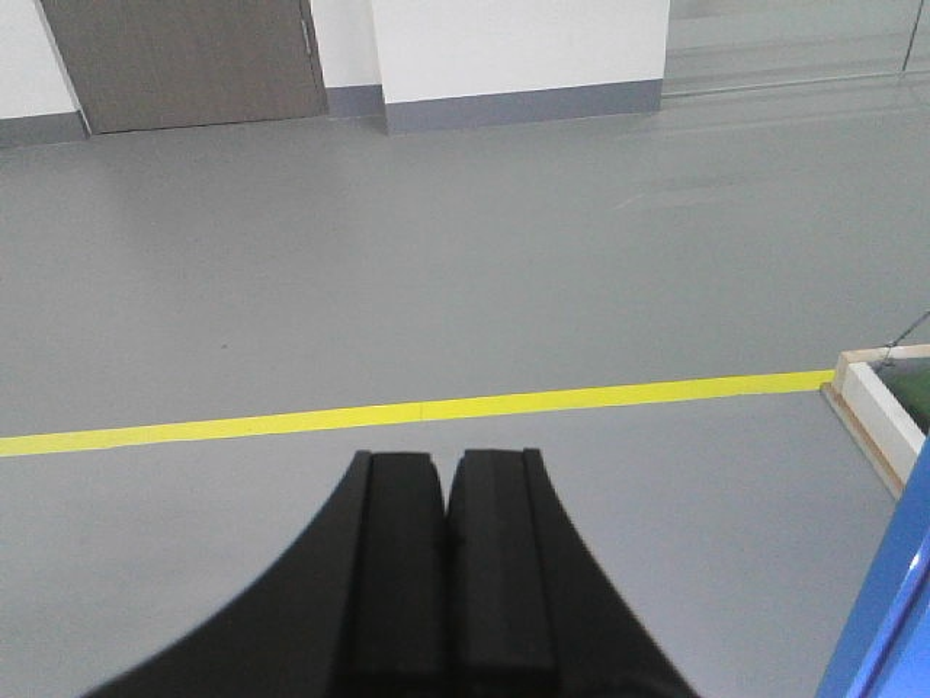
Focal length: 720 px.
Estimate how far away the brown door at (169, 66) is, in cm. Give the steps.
Real span: about 98.1 cm
Edges: (66, 66), (320, 66)
Span in the image = 320 - 66 = 254 px
Distance = focal length * real span / span in the image = 720 * 98.1 / 254 = 278.1 cm
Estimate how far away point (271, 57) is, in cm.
275.8
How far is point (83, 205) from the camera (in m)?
2.45
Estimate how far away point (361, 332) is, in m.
1.69
